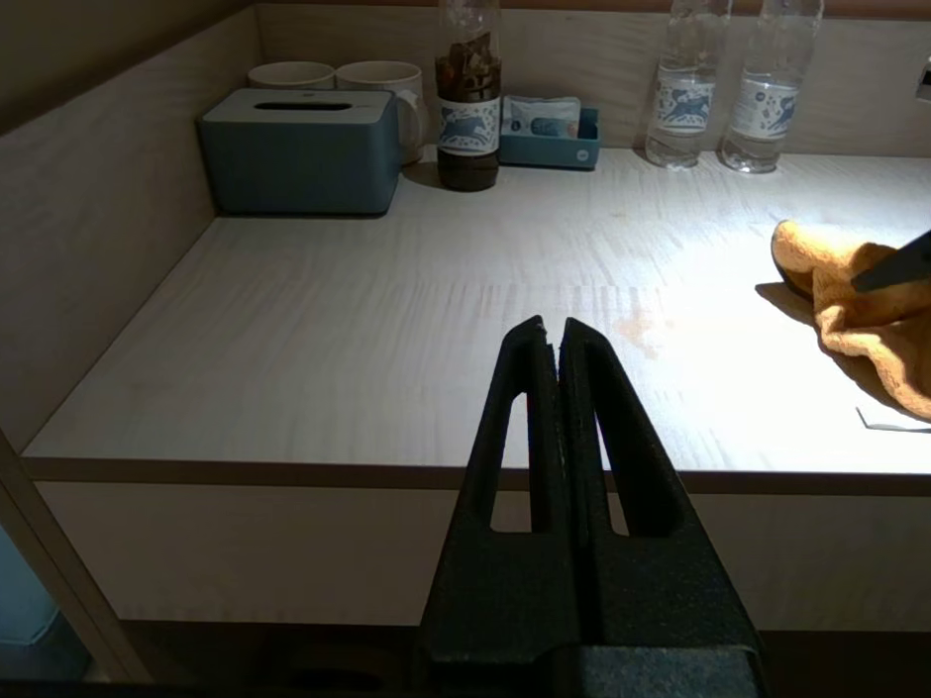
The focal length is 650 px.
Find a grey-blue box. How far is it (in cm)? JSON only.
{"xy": [301, 149], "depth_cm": 56.6}
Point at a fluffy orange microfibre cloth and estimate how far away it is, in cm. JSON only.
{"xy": [895, 325], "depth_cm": 43.6}
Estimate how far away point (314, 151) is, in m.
0.567
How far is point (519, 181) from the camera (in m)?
0.694
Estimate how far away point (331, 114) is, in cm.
57.4
